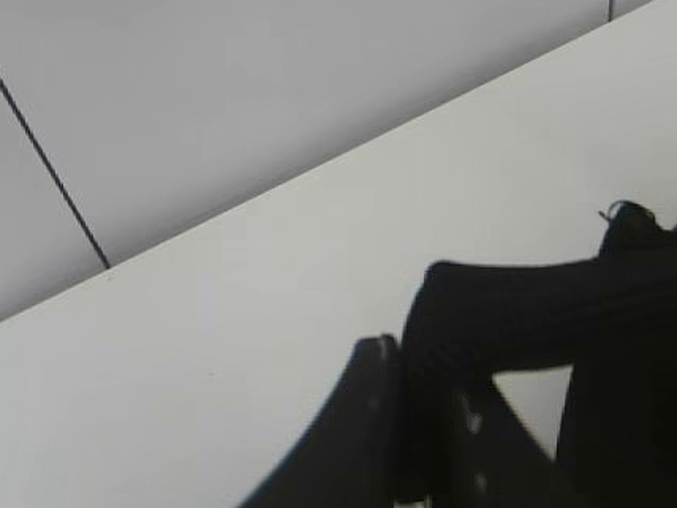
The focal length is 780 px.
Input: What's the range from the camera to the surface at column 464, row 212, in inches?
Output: Roughly 17.0 inches from the viewpoint.
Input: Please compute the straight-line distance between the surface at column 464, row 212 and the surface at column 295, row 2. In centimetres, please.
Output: Around 14.9 centimetres, point to point.
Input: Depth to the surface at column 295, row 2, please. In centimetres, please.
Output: About 41.9 centimetres from the camera.
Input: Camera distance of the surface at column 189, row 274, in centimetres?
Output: Somewhere near 44.1 centimetres.
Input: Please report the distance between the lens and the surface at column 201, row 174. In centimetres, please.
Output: Depth: 46.3 centimetres.
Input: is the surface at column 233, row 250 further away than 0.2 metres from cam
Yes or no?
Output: Yes.
